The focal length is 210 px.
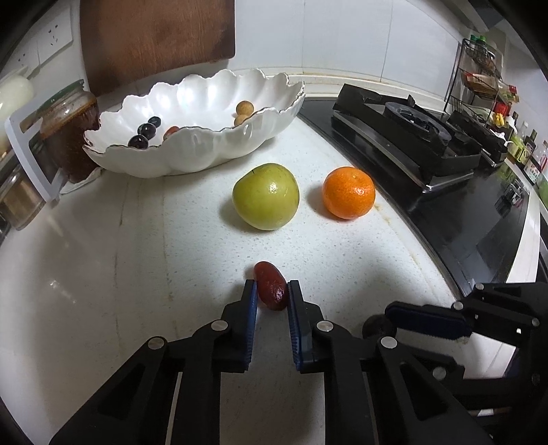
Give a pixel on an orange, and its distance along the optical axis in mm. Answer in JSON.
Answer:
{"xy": [348, 192], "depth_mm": 149}

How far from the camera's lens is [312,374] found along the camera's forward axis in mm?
101

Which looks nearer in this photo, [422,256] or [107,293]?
[107,293]

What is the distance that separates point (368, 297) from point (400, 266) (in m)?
0.042

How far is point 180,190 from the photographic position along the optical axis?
19.1 centimetres

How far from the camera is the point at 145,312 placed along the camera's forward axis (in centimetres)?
12.0

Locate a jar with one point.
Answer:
(69,137)

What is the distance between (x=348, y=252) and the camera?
0.152 meters

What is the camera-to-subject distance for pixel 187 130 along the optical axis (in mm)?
123

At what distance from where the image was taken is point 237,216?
0.563 ft

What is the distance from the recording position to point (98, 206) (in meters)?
0.181

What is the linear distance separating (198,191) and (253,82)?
230mm

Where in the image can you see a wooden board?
[154, 38]

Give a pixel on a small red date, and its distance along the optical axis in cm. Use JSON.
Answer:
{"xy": [271, 290], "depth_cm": 11.6}

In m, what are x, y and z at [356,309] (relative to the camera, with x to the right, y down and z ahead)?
(0.056, 0.051, 0.125)

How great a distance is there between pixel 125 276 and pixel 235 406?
0.407ft

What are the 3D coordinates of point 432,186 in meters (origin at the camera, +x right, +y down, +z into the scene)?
(0.188, -0.053, 0.189)

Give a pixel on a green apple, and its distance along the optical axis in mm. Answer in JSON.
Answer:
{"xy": [265, 196], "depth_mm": 132}

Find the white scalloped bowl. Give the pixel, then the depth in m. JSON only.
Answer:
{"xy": [212, 147], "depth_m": 0.152}

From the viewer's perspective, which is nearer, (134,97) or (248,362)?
(248,362)

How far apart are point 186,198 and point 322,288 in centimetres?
14.2

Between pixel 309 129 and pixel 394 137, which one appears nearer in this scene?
pixel 394 137

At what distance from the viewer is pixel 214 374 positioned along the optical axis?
55 millimetres
